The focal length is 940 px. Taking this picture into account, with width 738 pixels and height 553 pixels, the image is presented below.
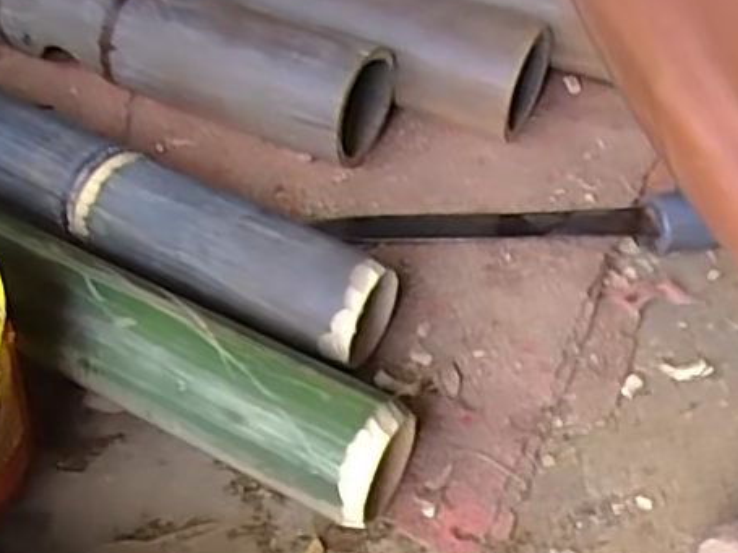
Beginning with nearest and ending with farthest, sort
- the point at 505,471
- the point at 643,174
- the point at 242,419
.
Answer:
the point at 242,419, the point at 505,471, the point at 643,174

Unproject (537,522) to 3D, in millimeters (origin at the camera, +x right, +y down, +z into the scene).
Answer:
(83, 122, 475)

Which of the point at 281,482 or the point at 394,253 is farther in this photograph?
the point at 394,253

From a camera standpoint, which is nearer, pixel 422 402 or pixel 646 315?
pixel 422 402

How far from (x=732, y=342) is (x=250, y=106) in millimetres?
331

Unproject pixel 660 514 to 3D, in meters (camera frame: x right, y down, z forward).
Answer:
(0.146, 0.119, 0.482)

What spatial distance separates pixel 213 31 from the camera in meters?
0.608

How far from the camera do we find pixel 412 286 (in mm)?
564

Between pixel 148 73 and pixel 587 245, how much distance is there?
313 millimetres

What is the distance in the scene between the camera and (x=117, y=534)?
454 millimetres

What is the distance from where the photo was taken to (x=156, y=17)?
61.8 cm

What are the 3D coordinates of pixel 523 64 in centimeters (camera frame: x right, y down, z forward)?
(9.8, -13.6, 60.0)

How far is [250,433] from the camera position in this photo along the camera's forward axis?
1.429 ft

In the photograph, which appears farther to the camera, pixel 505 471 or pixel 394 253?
pixel 394 253

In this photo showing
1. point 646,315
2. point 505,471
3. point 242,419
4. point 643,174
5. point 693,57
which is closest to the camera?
point 693,57

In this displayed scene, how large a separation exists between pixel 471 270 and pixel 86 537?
267mm

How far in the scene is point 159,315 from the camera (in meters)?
0.464

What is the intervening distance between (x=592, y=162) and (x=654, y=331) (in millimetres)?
141

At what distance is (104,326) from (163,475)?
0.269ft

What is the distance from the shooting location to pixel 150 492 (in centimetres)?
47.1

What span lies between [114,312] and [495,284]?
22.7 centimetres

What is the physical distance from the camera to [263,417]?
43.4cm

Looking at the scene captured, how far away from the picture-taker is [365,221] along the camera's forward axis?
60.4 centimetres
